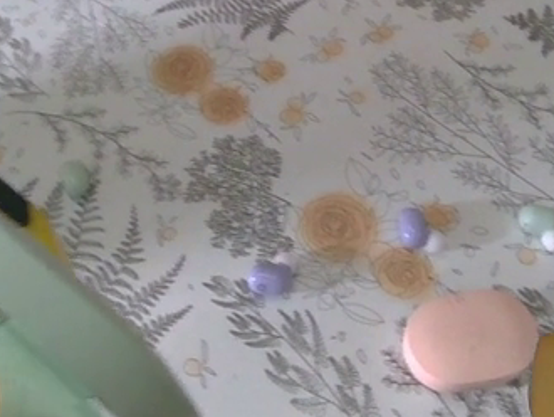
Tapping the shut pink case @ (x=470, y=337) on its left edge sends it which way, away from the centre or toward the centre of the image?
away from the centre

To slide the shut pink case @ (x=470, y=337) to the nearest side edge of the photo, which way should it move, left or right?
right

